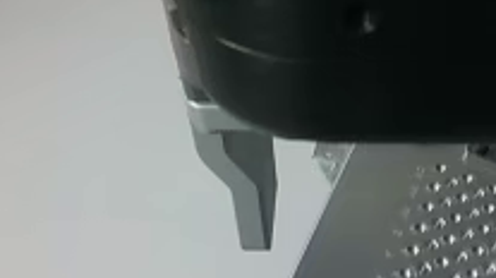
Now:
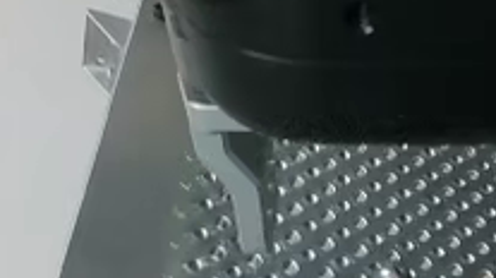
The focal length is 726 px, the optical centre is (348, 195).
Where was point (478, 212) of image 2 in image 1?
out of view
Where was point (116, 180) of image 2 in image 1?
[322, 264]
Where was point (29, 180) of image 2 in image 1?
[252, 252]
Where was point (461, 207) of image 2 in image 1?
out of view
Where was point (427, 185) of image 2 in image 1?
out of view
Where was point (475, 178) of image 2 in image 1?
out of view
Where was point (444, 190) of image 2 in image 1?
out of view
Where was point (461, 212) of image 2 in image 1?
out of view
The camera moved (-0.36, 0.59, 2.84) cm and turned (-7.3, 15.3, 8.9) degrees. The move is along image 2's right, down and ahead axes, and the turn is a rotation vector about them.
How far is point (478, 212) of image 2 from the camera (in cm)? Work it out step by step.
Match in image 1: out of view, so can't triangulate
Depth by eye: about 46.6 cm
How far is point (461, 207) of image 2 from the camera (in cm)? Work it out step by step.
Match in image 1: out of view, so can't triangulate
Depth by eye: about 46.9 cm
